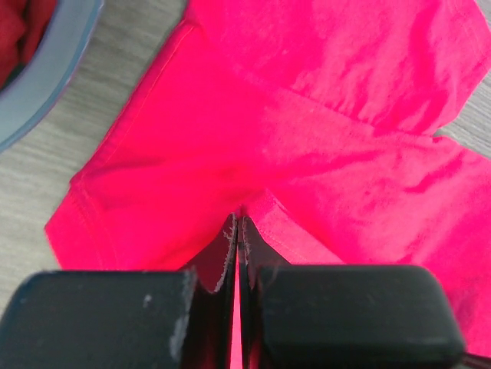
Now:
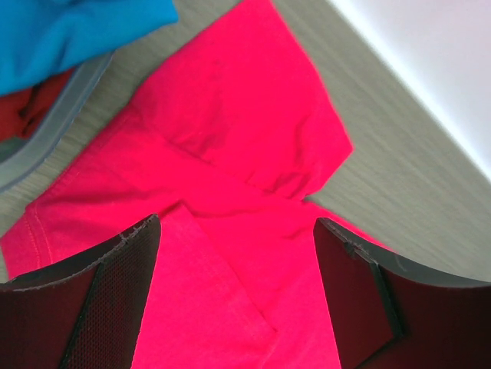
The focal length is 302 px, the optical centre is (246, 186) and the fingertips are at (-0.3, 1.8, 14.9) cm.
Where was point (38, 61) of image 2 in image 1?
out of view
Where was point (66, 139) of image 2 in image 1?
[106, 81]
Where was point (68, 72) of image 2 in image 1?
out of view
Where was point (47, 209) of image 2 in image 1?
[96, 181]
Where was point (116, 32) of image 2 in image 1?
out of view
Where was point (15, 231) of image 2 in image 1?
[62, 214]
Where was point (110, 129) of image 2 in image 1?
[161, 60]
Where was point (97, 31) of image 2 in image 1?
out of view
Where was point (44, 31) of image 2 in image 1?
out of view
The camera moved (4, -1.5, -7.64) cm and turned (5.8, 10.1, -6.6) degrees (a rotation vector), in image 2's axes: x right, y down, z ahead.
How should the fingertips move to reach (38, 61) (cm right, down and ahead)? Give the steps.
Same point in image 1: out of view, so can't triangulate
Depth ~ 15.5 cm
Right of the camera ~ -10.8 cm
Down from the camera ~ -6.5 cm
From the fingertips = (right, down, depth) - fingertips = (-10.8, -6.5, 15.5) - (-0.3, 1.8, 14.9) = (-10.5, -8.3, 0.6) cm
Would closing now pinch that exact spot? no
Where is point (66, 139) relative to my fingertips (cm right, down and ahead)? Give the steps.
Same point in image 1: (106, 81)
Lens distortion: small
Corrected for the turn = (106, 81) rotated by (-5.8, -10.1, 6.6) degrees = (54, 86)
Disparity in y = 86 - 139 = -53 px
Pixels from centre = 86 - 186 = -100 px
Depth = (focal length * move down - pixels from centre * move ahead) / disparity = (302 * (-1.5) - (-100) * (-7.64)) / (-53) = (-453 - 764) / (-53) = -1217 / (-53) = 23.0 cm
Right of the camera ~ -13.9 cm
Down from the camera ~ -3.6 cm
From the fingertips = (right, down, depth) - fingertips = (-13.9, -3.6, 23.0) - (-0.3, 1.8, 14.9) = (-13.6, -5.4, 8.1) cm
Would closing now pinch that exact spot? no
